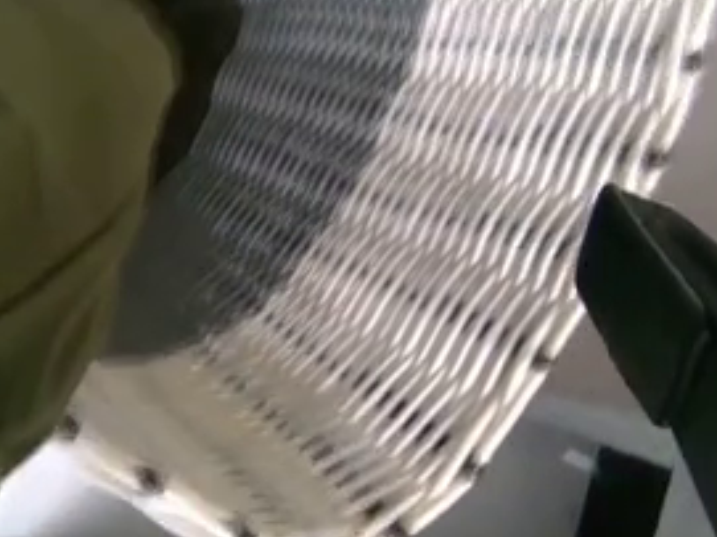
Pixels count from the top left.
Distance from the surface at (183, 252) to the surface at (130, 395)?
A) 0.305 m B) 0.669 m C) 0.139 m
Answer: C) 0.139 m
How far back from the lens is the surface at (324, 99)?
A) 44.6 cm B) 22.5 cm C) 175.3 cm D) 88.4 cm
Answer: A) 44.6 cm
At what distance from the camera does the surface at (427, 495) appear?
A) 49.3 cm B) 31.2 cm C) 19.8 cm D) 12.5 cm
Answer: B) 31.2 cm
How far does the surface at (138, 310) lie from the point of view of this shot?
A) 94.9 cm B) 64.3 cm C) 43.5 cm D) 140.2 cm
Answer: C) 43.5 cm
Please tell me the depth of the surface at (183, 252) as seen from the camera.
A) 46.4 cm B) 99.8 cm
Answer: A) 46.4 cm
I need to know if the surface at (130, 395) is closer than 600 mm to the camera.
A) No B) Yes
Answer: B) Yes
